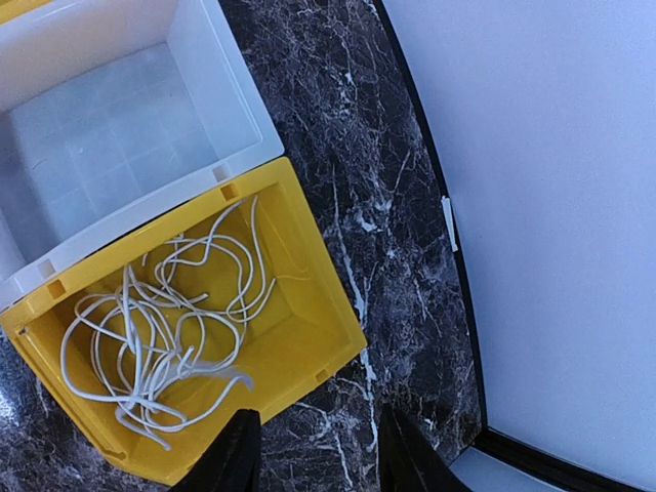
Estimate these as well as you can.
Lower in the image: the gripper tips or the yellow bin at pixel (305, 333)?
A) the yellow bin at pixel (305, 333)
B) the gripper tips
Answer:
B)
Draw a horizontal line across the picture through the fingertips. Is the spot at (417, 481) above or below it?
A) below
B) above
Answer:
A)
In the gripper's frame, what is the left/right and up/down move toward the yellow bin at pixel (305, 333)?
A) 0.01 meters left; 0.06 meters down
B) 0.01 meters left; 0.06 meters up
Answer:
A)
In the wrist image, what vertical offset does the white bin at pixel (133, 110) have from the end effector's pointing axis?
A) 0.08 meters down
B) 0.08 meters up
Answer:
B)
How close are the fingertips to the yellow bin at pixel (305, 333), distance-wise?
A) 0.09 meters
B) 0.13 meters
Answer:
B)
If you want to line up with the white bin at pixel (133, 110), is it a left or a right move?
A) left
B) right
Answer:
A)
